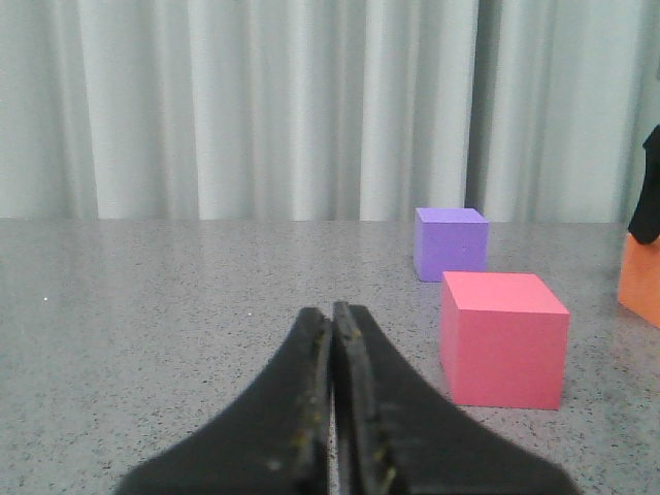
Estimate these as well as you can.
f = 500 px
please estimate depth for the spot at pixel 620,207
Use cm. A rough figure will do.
73
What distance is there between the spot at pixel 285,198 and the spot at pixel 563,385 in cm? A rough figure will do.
49
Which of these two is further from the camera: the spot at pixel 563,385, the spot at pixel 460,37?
spot at pixel 460,37
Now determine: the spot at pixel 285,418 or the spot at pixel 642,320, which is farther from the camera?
spot at pixel 642,320
